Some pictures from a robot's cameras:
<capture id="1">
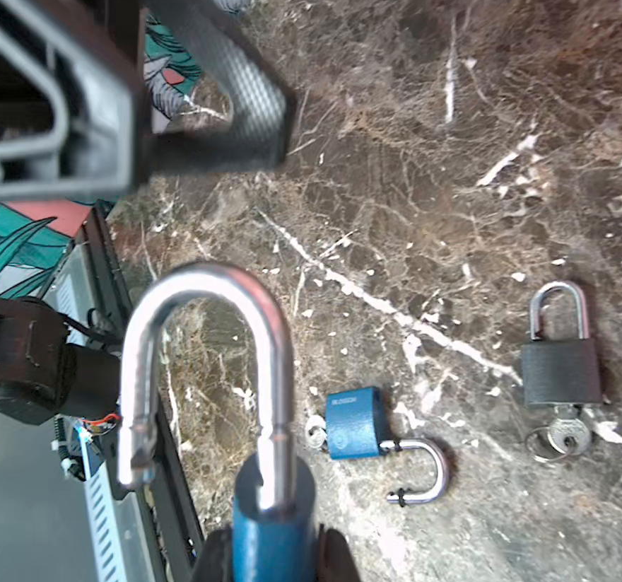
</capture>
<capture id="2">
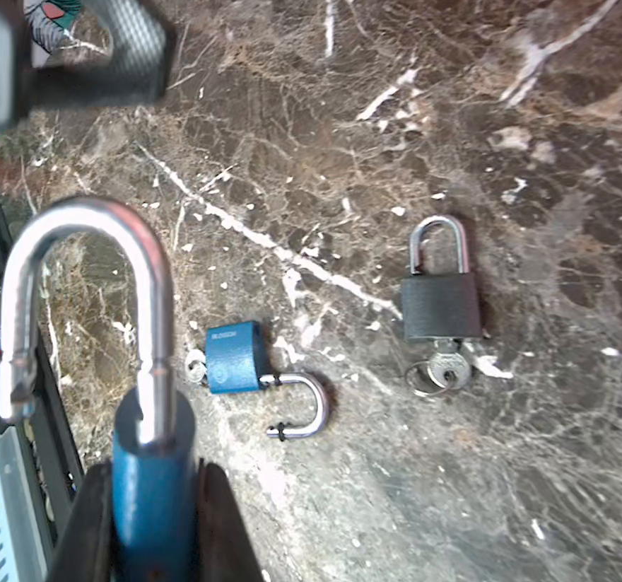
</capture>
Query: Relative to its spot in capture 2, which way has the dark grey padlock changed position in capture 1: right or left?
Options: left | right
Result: right
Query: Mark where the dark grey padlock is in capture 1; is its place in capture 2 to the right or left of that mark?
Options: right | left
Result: left
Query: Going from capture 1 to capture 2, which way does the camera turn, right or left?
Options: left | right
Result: right
